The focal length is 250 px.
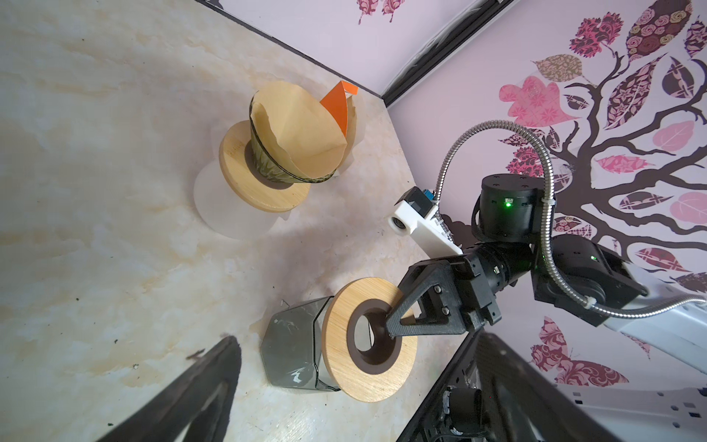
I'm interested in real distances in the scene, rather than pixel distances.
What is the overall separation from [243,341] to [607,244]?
0.741m

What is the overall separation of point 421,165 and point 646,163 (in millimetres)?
500

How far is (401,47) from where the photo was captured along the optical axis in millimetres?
730

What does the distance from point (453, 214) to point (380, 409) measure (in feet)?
1.791

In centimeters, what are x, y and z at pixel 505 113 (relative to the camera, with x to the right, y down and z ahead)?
(39.6, -24.2, 66.4)

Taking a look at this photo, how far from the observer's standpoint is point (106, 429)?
186 mm

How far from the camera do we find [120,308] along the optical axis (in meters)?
0.214

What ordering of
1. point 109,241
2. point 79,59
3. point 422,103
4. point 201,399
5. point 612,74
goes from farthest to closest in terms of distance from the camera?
1. point 422,103
2. point 612,74
3. point 79,59
4. point 109,241
5. point 201,399

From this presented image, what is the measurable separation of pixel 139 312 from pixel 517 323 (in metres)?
0.801

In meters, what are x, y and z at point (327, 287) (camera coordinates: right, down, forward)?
(-0.045, 0.111, 0.381)

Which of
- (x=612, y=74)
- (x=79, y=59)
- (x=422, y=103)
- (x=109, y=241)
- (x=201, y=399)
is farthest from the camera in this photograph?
(x=422, y=103)

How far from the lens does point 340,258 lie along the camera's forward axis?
1.385 ft

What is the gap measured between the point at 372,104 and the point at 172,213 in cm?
61.5

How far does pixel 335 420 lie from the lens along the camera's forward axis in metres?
0.315

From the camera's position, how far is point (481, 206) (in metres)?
0.292

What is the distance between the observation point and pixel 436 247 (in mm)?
276

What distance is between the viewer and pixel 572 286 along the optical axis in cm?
24.4

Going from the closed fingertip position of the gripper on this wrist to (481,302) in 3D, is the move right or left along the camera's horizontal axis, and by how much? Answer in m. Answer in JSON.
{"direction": "right", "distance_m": 0.117}

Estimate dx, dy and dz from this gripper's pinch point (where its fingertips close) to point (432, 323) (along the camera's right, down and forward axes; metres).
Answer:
(0.075, 0.054, 0.150)

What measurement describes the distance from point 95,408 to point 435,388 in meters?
0.486

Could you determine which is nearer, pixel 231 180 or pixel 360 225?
pixel 231 180

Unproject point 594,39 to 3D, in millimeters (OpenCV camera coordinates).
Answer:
(529, -355, 549)

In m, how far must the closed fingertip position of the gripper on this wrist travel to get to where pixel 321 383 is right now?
0.167

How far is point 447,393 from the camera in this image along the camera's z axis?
0.464m

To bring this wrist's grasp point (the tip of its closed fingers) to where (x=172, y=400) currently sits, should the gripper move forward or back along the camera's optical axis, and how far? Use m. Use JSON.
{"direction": "back", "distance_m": 0.033}

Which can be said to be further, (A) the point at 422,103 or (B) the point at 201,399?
(A) the point at 422,103

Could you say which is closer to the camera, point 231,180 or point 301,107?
point 231,180
